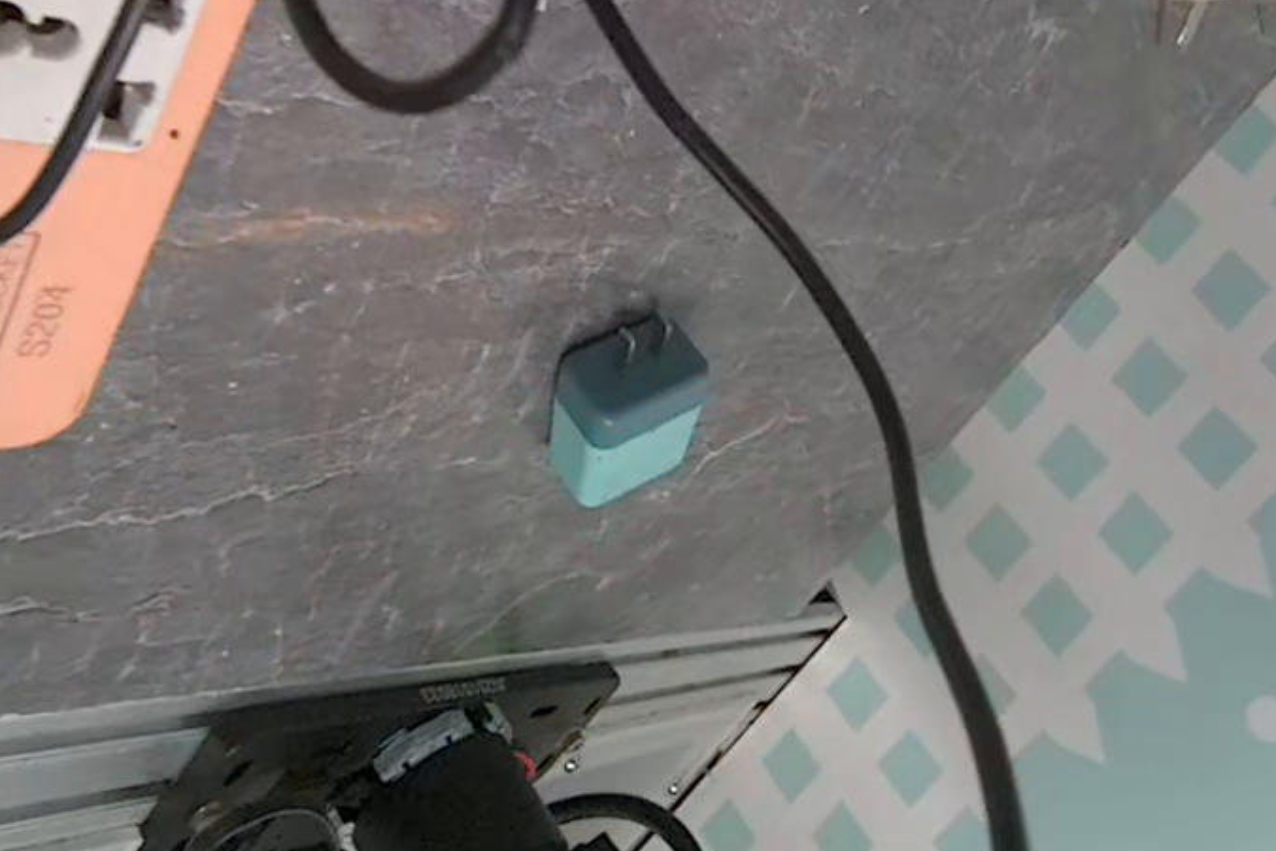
Width of the teal charger adapter @ 638,376 please.
Options: 3 centimeters | 10 centimeters | 20 centimeters | 5 centimeters
5 centimeters
